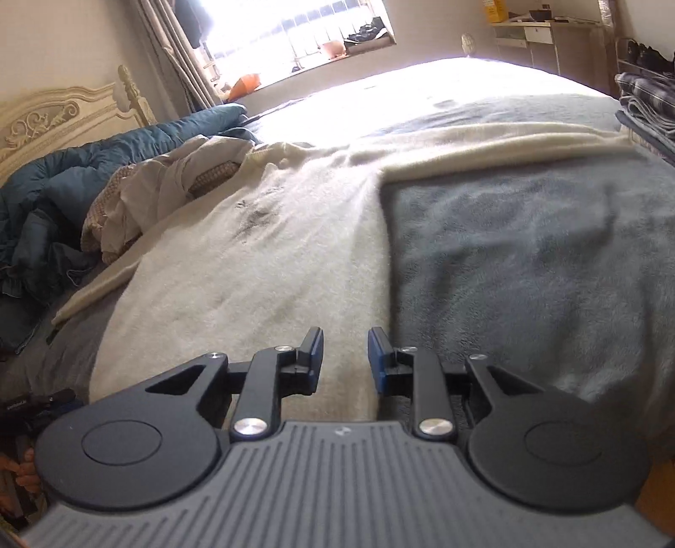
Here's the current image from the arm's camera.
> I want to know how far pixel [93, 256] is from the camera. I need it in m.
0.739 m from the camera.
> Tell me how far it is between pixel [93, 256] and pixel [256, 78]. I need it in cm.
About 211.6 cm.
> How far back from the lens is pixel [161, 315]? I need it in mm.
362 mm, roughly.
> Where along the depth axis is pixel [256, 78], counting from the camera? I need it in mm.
2234 mm.
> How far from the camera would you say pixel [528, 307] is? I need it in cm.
The camera is 20.5 cm from pixel [528, 307].
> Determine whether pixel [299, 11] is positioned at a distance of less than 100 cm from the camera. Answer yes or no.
No
